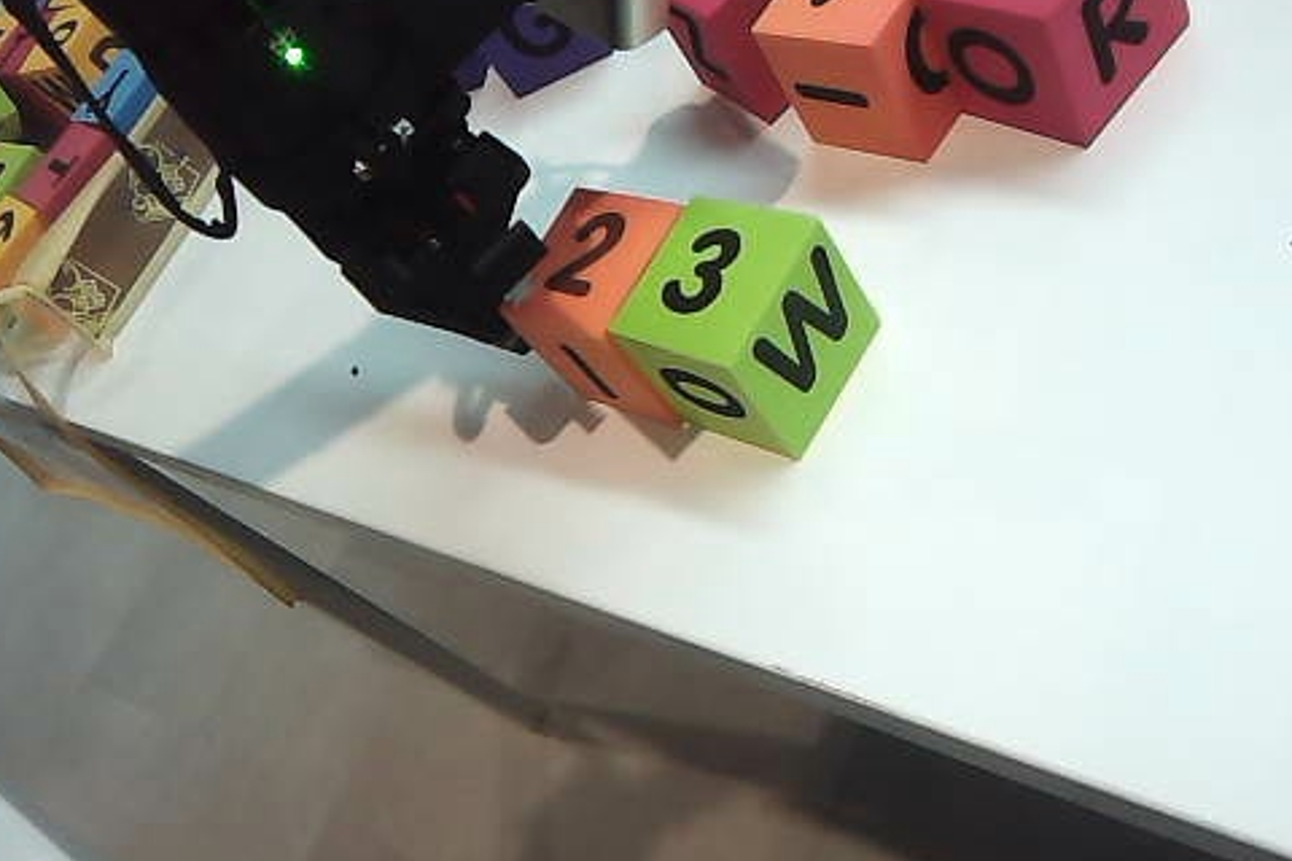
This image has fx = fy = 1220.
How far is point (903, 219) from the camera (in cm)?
39.1
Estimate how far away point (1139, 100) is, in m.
0.36
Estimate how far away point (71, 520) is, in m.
2.10
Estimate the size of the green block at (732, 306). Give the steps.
True size ≈ 6.8 cm
Endpoints: (655, 256), (846, 381)
Size in pixels = √((846 − 655)² + (381 − 256)²) = 228 px
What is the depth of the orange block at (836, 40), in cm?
38.7
